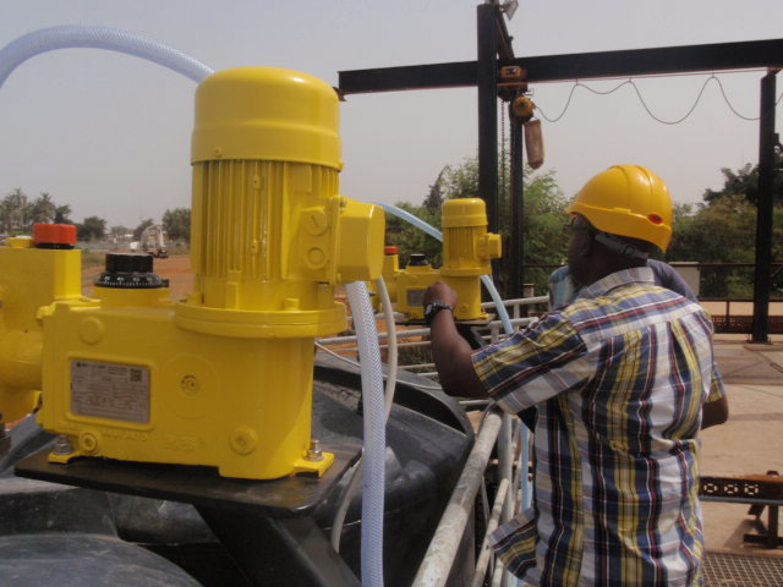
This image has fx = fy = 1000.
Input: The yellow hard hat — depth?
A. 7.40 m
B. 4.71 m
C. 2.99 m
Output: C
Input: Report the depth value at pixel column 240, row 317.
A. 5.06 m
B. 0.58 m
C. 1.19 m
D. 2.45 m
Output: D
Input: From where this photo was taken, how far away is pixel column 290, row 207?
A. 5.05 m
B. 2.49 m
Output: B
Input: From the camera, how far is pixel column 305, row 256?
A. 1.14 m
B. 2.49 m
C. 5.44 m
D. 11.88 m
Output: B
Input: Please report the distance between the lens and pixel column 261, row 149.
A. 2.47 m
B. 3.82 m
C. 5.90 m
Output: A
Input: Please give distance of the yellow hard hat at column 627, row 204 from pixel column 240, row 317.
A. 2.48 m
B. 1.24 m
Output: B
